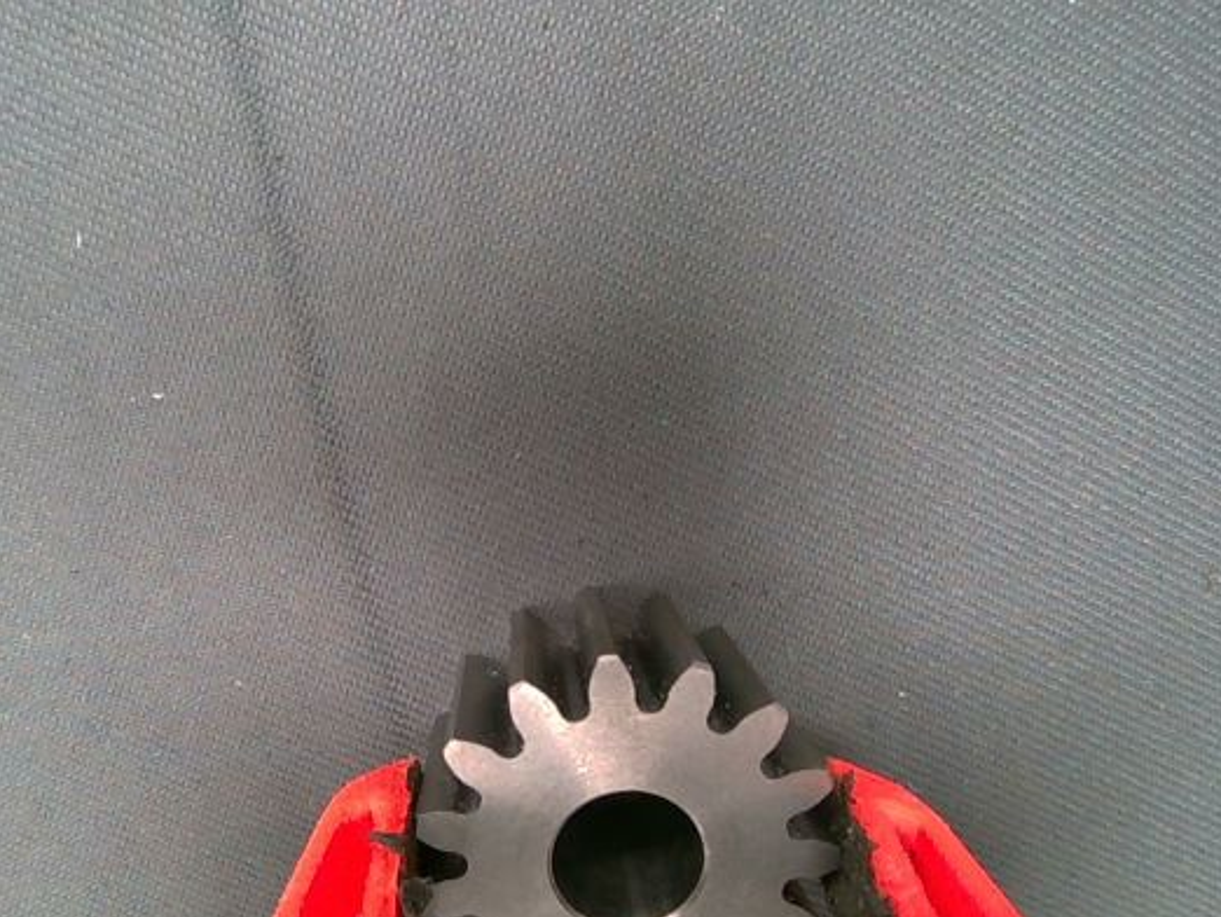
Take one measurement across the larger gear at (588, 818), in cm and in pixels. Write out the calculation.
Real span ≈ 3.8 cm
Endpoints: (419, 835), (827, 795)
Span in the image = sqrt((827 - 419)^2 + (835 - 795)^2) = 410 px
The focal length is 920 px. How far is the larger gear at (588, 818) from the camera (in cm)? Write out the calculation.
Distance from the camera = focal length * real span / span in the image = 920 * 3.8 / 410 = 8.5 cm
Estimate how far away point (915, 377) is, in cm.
10.6
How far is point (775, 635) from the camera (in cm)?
11.3
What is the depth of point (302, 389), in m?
0.103
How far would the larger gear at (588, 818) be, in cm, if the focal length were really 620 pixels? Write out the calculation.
Distance from the camera = focal length * real span / span in the image = 620 * 3.8 / 410 = 5.7 cm
